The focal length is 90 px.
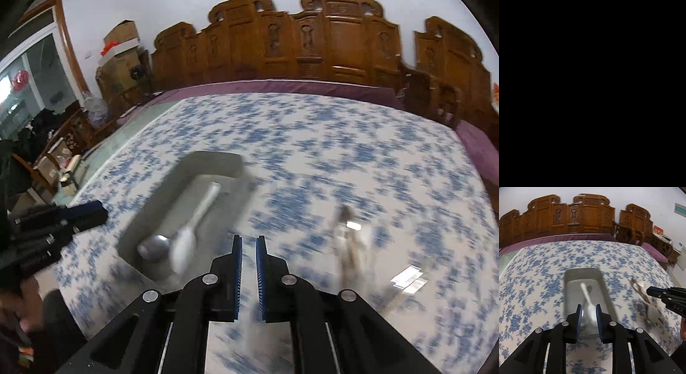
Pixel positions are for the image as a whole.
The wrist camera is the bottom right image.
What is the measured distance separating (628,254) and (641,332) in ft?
1.832

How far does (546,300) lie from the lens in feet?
0.831

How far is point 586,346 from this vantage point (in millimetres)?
175

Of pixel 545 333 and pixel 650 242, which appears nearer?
pixel 545 333

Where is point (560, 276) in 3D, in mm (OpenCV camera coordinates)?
(-128, -15, 335)

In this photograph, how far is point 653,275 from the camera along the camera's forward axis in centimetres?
41.8

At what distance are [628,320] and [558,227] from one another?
1309mm

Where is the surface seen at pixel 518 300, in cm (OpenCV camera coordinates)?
(-27.0, 6.9, 23.2)

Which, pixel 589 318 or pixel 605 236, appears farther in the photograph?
pixel 605 236

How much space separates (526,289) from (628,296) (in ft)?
1.291

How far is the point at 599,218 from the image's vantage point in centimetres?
105.4

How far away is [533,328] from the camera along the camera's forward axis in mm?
183

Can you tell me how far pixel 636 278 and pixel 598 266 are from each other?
0.189 meters

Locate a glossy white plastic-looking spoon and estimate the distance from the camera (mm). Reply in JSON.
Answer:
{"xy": [588, 300], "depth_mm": 256}

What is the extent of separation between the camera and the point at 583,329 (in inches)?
8.13

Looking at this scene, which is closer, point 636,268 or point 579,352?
point 579,352

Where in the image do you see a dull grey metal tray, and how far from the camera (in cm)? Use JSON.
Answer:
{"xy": [604, 286], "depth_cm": 27.4}

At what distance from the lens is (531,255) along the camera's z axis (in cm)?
43.8

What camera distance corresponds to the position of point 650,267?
47.1cm
